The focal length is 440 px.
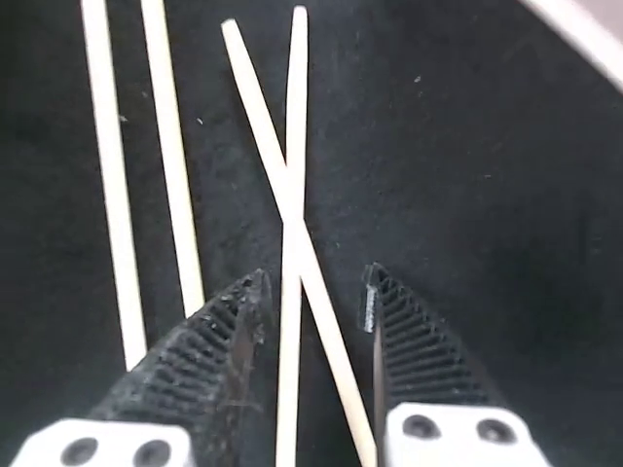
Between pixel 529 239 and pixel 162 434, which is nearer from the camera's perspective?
pixel 162 434

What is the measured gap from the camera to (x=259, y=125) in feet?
0.447

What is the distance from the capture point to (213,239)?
13.6cm

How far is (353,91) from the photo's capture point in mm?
140

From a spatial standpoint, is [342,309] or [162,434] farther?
[342,309]

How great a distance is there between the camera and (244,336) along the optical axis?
0.360 ft

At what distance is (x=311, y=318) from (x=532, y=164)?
88mm

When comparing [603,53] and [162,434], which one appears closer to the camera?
[162,434]

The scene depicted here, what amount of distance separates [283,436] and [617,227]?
13.0 centimetres

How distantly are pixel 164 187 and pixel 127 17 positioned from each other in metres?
0.052

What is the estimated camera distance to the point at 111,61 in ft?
0.436

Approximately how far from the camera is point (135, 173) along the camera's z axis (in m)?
0.134

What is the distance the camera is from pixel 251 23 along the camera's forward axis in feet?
0.448

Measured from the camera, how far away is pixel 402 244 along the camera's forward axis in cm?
14.2

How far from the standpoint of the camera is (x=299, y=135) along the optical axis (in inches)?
5.41

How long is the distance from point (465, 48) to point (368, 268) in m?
0.077

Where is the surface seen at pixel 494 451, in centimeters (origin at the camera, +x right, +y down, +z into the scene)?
(3.1, 3.7, 7.3)

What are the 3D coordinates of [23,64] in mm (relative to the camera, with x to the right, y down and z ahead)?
(-83, -48, 131)

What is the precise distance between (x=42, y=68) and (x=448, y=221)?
0.434 ft

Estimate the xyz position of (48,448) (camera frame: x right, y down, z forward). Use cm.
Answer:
(-4.2, 3.6, 7.2)

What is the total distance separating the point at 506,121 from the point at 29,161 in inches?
5.84
